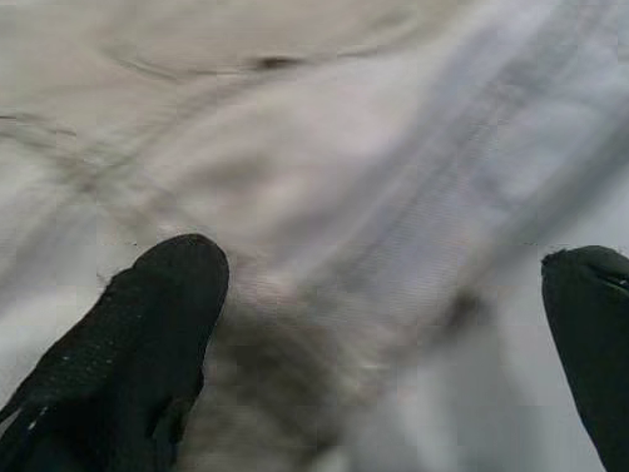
[request] How long would a straight line from the spot at column 538, row 208 to the spot at column 375, row 178 be?
A. 0.08 meters
B. 0.05 meters
C. 0.13 meters
D. 0.03 meters
[reply] B. 0.05 meters
[request] Find the distance between the spot at column 178, row 306 and the camera.
A. 0.14 meters
B. 0.27 meters
C. 0.08 meters
D. 0.49 meters
[reply] C. 0.08 meters
[request] Please compute the straight-line distance between the spot at column 178, row 306 and the spot at column 462, row 239.
A. 0.08 meters
B. 0.22 meters
C. 0.14 meters
[reply] A. 0.08 meters
[request] The spot at column 461, row 133 closer than 0.08 meters to the lens?
A. Yes
B. No
[reply] B. No
[request] Distance of the spot at column 191, row 223 relative to the spot at column 461, row 133?
A. 0.08 meters
B. 0.03 meters
C. 0.05 meters
[reply] A. 0.08 meters
[request] the depth at the spot at column 462, row 239?
A. 0.56 meters
B. 0.14 meters
C. 0.35 meters
D. 0.22 meters
[reply] B. 0.14 meters
[request] How far away does the spot at column 67, row 259 sit from the point where this was shot?
A. 0.15 meters
B. 0.10 meters
[reply] A. 0.15 meters
